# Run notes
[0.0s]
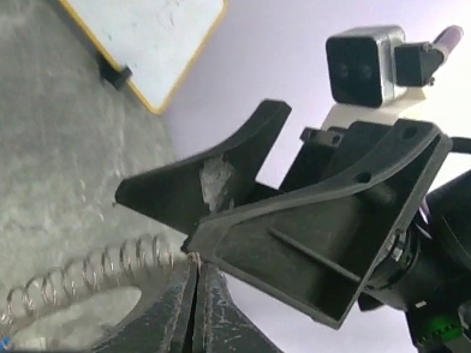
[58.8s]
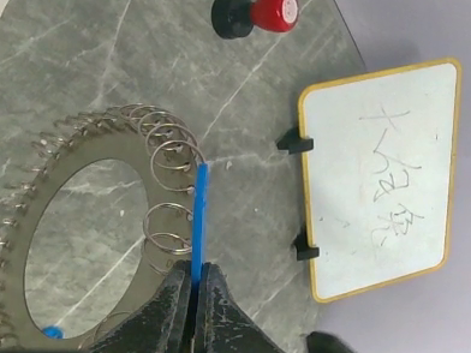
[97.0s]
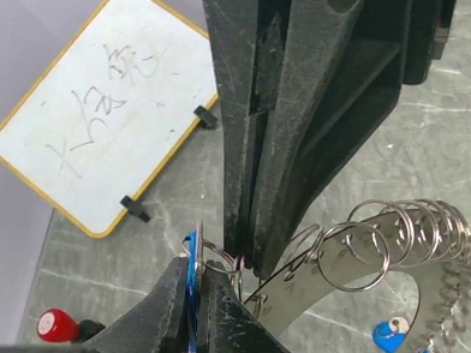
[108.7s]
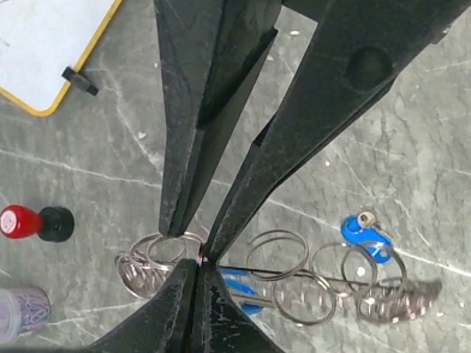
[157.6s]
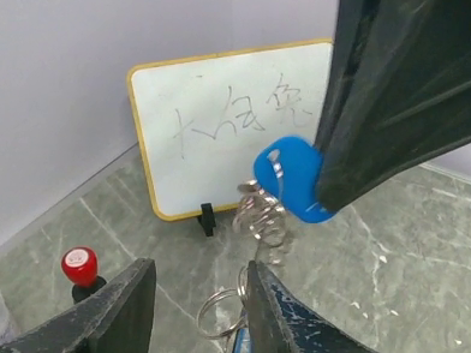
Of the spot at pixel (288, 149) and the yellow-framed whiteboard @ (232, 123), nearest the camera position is the spot at pixel (288, 149).
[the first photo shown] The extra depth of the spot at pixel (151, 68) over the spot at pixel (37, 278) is 24 cm.
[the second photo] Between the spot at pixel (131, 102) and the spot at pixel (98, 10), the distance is 7 cm.
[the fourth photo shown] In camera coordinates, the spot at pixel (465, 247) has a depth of 37 cm.
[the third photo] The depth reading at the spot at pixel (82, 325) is 52 cm.
